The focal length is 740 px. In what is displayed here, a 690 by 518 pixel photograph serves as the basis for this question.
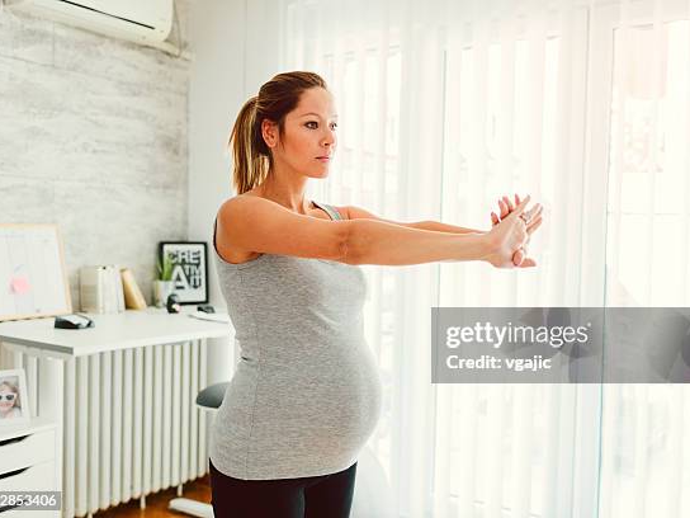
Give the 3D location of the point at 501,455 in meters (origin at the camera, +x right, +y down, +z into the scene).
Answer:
(0.56, 0.70, 2.64)

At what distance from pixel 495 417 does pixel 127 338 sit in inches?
51.6

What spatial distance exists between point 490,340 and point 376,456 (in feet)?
2.34

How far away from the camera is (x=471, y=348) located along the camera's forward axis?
2.73 m

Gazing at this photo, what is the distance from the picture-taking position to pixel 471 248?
1.26 m

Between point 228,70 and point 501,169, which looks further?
point 228,70

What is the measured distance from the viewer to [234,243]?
1.31 meters

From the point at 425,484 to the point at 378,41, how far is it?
1758mm

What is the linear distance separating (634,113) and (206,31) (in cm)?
210

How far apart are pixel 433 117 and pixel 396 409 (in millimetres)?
1143

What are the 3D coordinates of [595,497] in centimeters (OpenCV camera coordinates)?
(84, 80, 248)

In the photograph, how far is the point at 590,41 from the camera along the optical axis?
2.43 metres

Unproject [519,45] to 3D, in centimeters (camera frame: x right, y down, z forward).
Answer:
(62, -76, 261)

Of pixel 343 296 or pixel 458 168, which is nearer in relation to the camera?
pixel 343 296

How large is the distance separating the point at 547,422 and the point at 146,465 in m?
1.67

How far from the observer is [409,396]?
2888mm

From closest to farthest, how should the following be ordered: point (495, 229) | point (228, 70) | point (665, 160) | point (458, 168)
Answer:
point (495, 229) < point (665, 160) < point (458, 168) < point (228, 70)

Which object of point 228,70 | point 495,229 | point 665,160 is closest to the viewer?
point 495,229

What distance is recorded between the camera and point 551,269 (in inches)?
99.4

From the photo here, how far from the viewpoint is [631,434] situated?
240 centimetres

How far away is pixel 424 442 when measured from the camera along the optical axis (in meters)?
2.85

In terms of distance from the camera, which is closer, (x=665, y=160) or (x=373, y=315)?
(x=665, y=160)

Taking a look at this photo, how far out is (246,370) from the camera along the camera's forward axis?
1.37 m
